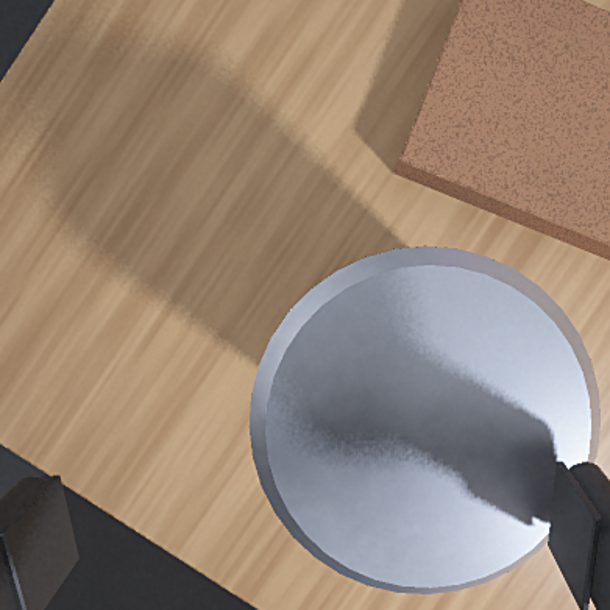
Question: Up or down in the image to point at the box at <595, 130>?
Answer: up

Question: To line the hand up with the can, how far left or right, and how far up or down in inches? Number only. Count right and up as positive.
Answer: 0.9, 0.6

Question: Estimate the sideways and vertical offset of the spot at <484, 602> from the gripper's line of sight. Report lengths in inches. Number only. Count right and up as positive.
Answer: 2.5, -4.8

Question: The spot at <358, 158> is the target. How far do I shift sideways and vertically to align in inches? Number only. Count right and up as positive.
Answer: 0.4, 2.6

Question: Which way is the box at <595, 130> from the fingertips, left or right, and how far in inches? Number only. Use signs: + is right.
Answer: 3.8

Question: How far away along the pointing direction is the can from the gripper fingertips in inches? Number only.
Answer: 0.3

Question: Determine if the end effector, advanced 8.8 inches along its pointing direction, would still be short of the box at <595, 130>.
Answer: no

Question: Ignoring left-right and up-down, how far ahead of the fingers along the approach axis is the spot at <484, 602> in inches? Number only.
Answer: 3.5

